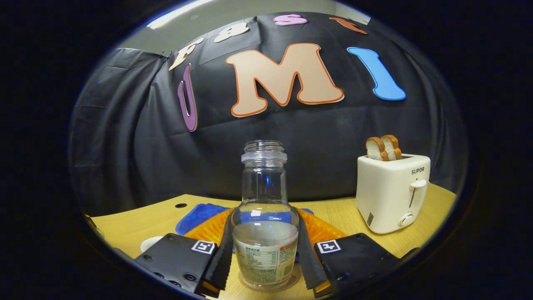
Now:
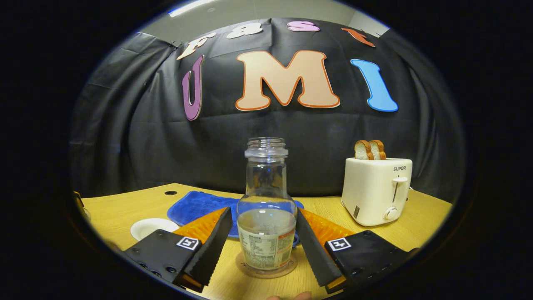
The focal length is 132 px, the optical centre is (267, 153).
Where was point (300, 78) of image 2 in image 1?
[296, 74]
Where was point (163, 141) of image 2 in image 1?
[168, 154]
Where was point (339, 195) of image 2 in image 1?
[354, 196]
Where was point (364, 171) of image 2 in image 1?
[378, 174]
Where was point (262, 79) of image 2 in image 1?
[255, 80]
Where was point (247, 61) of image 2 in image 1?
[237, 63]
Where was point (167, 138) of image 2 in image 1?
[172, 151]
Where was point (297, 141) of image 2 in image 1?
[301, 142]
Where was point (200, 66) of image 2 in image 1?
[188, 75]
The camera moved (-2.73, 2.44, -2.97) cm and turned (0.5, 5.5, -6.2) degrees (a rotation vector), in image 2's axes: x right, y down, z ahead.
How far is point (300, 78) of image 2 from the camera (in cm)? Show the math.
Same point in image 1: (296, 74)
Lens distortion: too large to triangulate
Estimated depth ~ 39.6 cm
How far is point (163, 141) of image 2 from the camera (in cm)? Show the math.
Same point in image 1: (168, 154)
Lens distortion: too large to triangulate
Estimated depth ~ 57.6 cm
